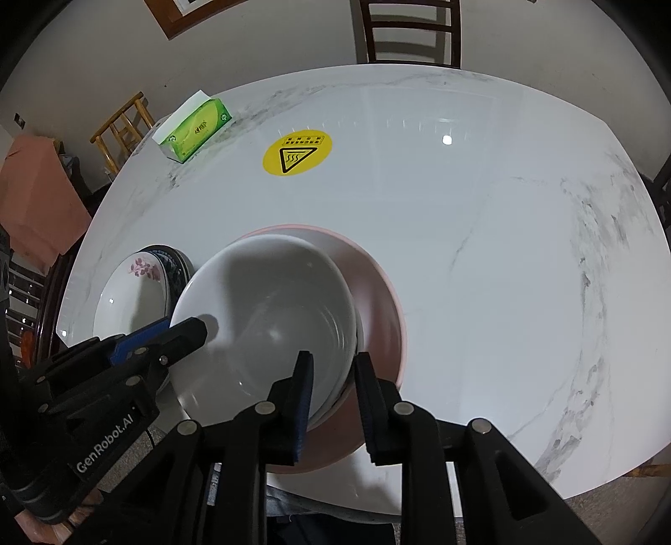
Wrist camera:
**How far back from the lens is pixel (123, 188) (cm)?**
The camera sees pixel (123, 188) at a depth of 43.8 centimetres.

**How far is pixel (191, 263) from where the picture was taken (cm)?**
Measured from the camera, pixel (191, 263) is 27.8 centimetres away.

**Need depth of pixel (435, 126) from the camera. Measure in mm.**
The camera sees pixel (435, 126) at a depth of 281 millimetres.

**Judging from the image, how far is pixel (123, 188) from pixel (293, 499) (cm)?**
Pixel (123, 188) and pixel (293, 499) sit about 70.0 centimetres from each other.

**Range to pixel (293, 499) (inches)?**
The z-distance from the camera to pixel (293, 499) is 7.3 inches.

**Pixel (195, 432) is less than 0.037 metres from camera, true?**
no

